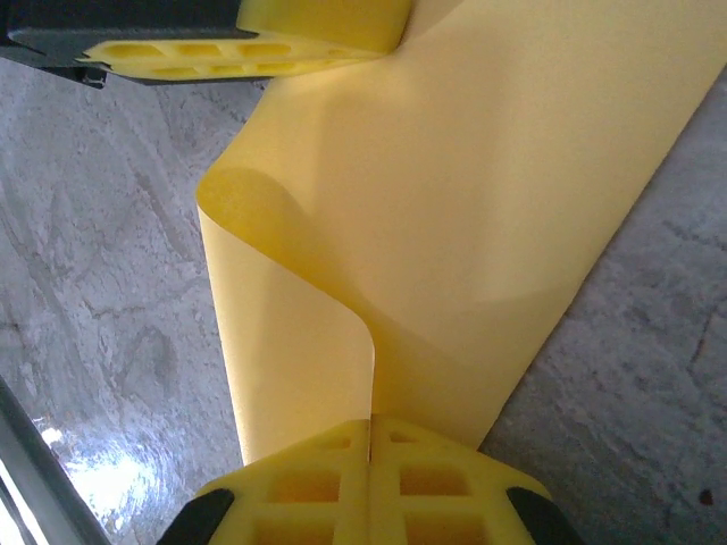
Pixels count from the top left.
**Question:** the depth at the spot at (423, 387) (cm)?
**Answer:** 9.0 centimetres

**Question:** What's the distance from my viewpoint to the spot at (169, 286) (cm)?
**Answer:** 14.7 centimetres

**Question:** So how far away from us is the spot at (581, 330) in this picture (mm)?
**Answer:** 78 millimetres

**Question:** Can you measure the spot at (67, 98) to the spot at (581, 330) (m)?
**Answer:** 0.223 metres

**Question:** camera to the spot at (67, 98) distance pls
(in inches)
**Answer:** 7.6 inches

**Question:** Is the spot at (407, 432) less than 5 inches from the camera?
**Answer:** Yes

